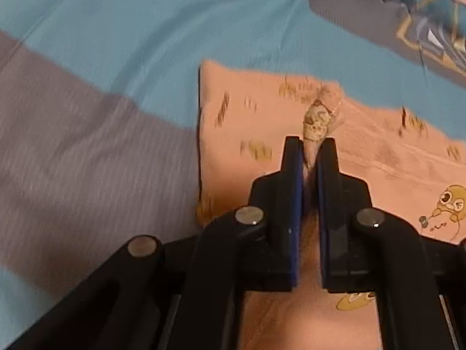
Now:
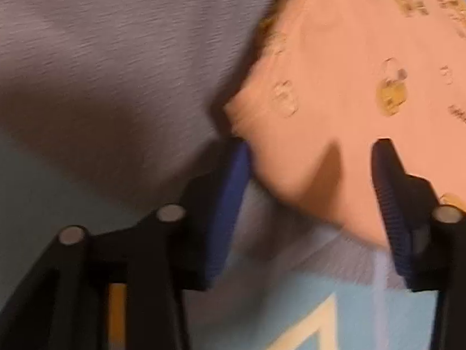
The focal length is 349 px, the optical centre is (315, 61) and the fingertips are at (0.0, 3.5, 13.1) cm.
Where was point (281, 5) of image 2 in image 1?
[205, 194]
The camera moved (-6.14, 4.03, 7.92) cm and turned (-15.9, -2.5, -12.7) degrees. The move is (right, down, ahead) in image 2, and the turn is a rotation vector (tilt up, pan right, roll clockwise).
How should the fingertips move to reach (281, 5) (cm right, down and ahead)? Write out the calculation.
Match in image 1: (205, 194)
Lens distortion: too large to triangulate
Depth by eye ~ 15.6 cm
Right of the camera = (x - centre x) * depth / focal length = (281 - 315) * 15.6 / 349 = -1.5 cm
Down from the camera = (y - centre y) * depth / focal length = (5 - 61) * 15.6 / 349 = -2.5 cm
From the fingertips = (right, down, depth) - fingertips = (-1.5, -2.5, 15.6) - (0.0, 3.5, 13.1) = (-1.5, -6.0, 2.5) cm
Between the fingers? no
